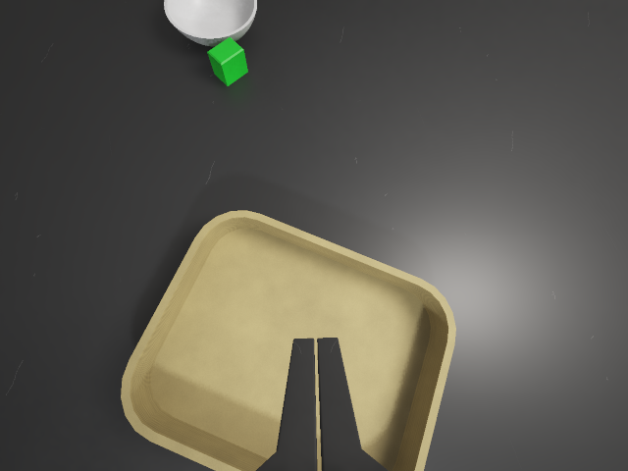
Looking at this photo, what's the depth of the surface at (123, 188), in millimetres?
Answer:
Around 278 mm
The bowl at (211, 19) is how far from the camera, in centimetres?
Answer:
Around 33.3 cm
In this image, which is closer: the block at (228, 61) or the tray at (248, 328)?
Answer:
The tray
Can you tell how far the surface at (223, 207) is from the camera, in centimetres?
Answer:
Around 27.9 cm
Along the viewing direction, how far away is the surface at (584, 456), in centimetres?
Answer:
Around 24.1 cm
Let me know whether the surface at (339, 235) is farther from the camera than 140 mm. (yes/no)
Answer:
Yes
